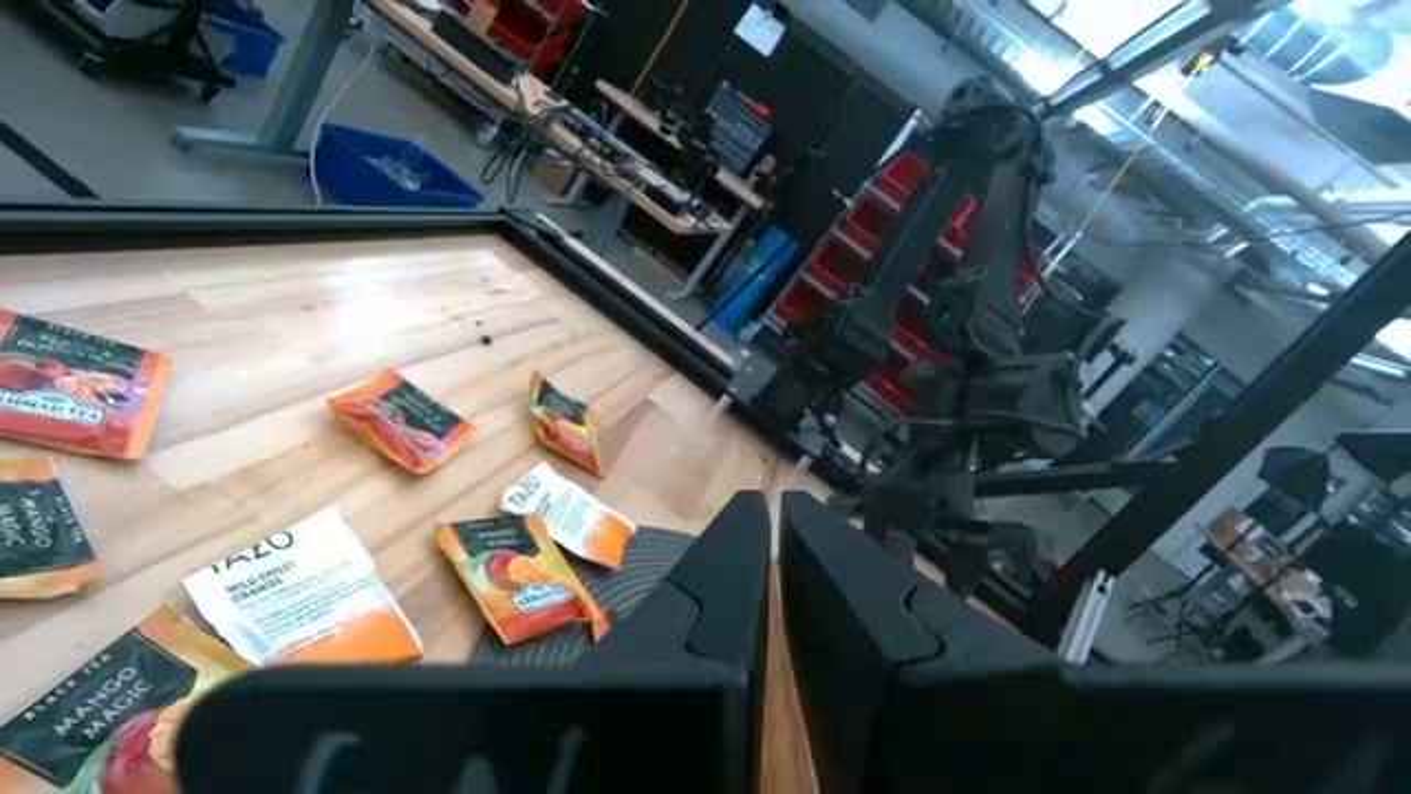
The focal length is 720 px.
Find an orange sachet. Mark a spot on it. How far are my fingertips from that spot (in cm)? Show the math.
Where the fingertips would meet: at (777, 529), depth ≈ 11.0 cm
Orange sachet: at (389, 411), depth ≈ 40.3 cm
Forward = object depth - fingertip depth = 40.3 - 11.0 = 29.3 cm
Right of the fingertips ≈ -19.2 cm
Down from the fingertips ≈ -1.5 cm
Straight-line distance = √(forward² + right² + down²) = √(29.3² + (-19.2)² + (-1.5)²) = 35.1 cm
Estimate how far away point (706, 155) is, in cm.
444.3
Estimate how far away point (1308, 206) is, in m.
3.992
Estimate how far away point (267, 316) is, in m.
0.412
